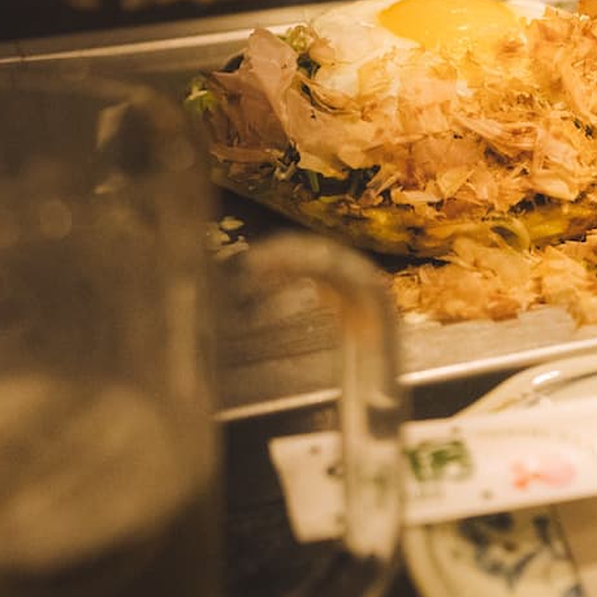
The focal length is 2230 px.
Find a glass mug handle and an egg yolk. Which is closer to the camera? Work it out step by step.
Glass mug handle: pixel (360, 468), depth ~ 51.8 cm
Egg yolk: pixel (451, 21), depth ~ 76.0 cm
Comparison: 51.8 < 76.0
Answer: glass mug handle
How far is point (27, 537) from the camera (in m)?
0.485
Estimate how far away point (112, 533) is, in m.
0.489
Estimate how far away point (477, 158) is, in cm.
70.4
